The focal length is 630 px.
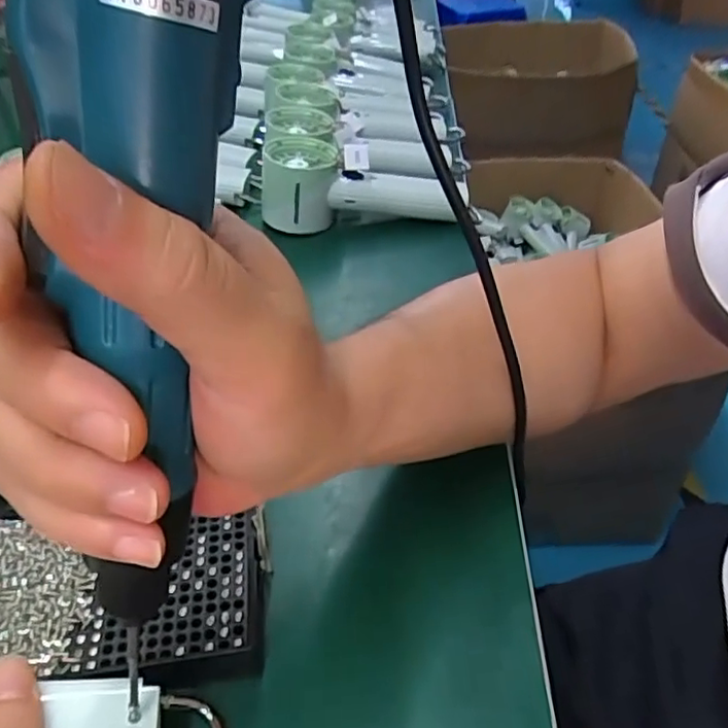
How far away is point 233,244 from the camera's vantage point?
170 mm

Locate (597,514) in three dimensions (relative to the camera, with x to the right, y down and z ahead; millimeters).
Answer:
(154, 99, 413)

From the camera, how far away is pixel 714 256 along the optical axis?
28.9 cm

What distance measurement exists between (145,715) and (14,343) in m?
0.153

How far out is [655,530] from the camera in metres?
0.402

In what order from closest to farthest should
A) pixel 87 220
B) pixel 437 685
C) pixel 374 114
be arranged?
1. pixel 87 220
2. pixel 437 685
3. pixel 374 114

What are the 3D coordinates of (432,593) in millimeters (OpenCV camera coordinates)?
(31, 104, 285)

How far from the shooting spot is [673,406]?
396mm

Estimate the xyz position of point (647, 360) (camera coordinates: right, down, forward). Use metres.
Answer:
(0.159, -0.002, 0.353)

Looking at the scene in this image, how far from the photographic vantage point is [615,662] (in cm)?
39.7

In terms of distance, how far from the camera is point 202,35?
0.421ft

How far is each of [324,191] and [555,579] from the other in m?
0.347

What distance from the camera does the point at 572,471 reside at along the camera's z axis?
0.414 m

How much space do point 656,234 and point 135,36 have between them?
30.4 cm

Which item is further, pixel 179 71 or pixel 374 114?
pixel 374 114

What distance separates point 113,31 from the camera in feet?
0.404

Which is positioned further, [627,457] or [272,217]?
[272,217]

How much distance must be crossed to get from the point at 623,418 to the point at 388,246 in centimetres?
24.0

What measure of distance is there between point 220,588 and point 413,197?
37.8 centimetres

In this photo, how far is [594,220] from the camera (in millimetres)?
1450

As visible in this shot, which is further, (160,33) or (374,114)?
(374,114)

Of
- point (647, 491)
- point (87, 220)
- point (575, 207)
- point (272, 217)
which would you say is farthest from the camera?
point (575, 207)

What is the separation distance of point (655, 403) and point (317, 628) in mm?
252
